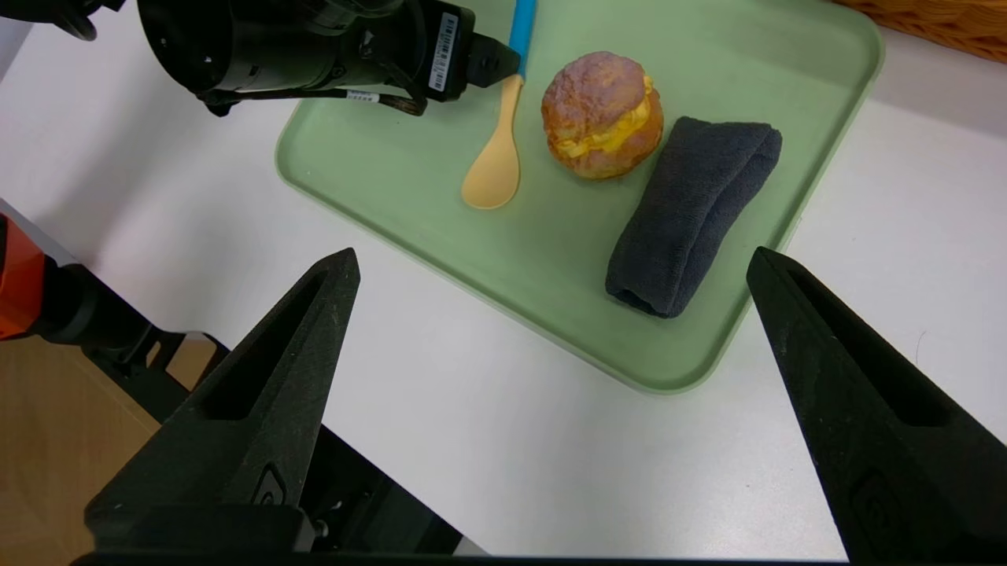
**Seen through the front of a slide of this image, which side holds the green tray near column 771, row 61, right or left?
[1] left
[2] right**
2

**A puck slides from the green tray near column 771, row 61 horizontally toward the right border of the image. Will it go over the image's central vertical line?
[1] no
[2] yes**
1

